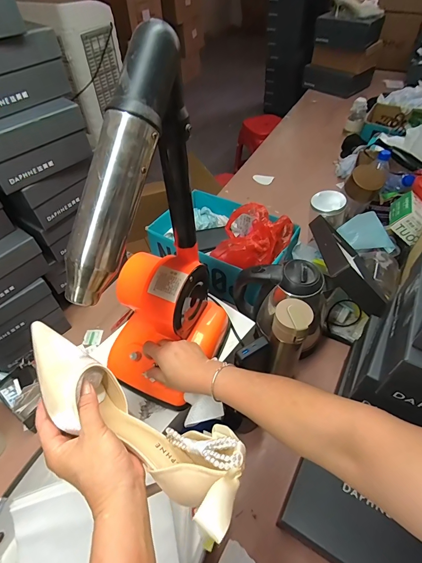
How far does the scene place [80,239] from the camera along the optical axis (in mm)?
306

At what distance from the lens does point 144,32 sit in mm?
292

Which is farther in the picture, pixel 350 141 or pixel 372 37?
pixel 372 37

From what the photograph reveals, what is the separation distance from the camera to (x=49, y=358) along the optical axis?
0.348 meters

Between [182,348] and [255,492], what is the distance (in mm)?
304

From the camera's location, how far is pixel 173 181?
1.376 feet

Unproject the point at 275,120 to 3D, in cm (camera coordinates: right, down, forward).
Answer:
(35.3, -88.1, 172.5)

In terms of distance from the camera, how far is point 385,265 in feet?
2.565

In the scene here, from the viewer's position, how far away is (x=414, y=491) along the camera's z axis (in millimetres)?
254

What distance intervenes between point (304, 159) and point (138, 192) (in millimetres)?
1155

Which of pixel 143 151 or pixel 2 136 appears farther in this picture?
pixel 2 136

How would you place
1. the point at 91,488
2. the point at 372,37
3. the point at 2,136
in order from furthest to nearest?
the point at 372,37, the point at 2,136, the point at 91,488

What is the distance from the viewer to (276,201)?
1147 mm

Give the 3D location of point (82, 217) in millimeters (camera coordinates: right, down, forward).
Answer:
(-124, -61, 302)

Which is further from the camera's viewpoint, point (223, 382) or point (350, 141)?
point (350, 141)

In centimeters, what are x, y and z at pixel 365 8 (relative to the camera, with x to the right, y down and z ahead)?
(71.6, -126.6, 145.9)

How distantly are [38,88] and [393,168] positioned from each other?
957mm

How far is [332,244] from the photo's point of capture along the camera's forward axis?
0.633 m

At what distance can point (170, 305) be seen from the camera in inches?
19.16

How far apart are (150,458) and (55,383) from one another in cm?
12.7

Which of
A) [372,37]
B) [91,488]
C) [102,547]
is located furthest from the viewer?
[372,37]

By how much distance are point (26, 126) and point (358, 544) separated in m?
0.803

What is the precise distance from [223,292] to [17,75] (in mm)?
593
